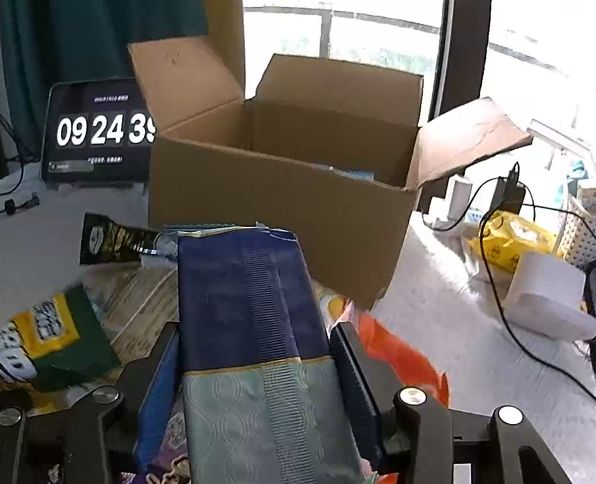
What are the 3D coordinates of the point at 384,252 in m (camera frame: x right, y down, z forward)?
(0.075, 0.009, 0.294)

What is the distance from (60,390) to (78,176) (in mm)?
420

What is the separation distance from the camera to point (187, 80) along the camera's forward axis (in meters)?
0.390

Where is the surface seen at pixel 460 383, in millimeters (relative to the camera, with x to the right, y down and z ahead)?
(146, 123, 263)

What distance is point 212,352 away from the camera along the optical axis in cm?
10.1

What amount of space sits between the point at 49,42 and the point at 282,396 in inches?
28.28

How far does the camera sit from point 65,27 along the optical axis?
1.370 feet

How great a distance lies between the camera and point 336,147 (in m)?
0.510

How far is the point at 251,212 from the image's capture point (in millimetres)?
321

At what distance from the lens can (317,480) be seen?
0.077 m

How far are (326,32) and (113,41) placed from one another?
155.4 cm

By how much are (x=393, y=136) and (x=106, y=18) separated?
1.628 ft

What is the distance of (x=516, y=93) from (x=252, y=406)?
2188 millimetres

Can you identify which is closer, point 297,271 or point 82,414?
point 82,414

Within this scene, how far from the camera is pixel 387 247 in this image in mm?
291

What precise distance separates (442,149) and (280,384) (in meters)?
0.303

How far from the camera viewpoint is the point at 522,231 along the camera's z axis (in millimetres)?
363

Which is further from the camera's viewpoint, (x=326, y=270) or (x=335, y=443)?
(x=326, y=270)

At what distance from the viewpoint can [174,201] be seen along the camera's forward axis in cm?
34.5

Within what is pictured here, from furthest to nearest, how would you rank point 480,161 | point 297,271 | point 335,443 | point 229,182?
point 229,182 → point 480,161 → point 297,271 → point 335,443

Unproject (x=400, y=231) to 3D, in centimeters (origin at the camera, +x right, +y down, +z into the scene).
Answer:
(8.8, -0.9, 28.8)

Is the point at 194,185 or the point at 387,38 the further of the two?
the point at 387,38

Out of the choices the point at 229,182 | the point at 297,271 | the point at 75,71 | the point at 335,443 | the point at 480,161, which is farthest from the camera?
the point at 75,71
